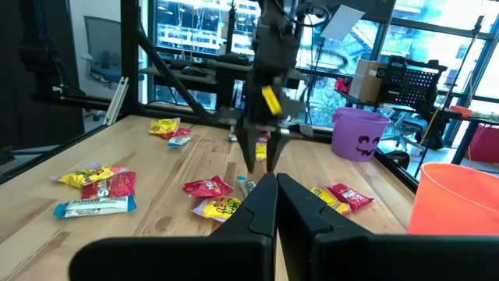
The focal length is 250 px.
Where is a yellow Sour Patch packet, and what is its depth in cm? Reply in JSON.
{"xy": [165, 126], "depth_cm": 65.5}
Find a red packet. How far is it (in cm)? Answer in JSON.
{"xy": [210, 187], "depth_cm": 40.2}
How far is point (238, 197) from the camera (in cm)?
43.3
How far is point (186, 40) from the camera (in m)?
3.61
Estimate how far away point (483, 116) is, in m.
2.59
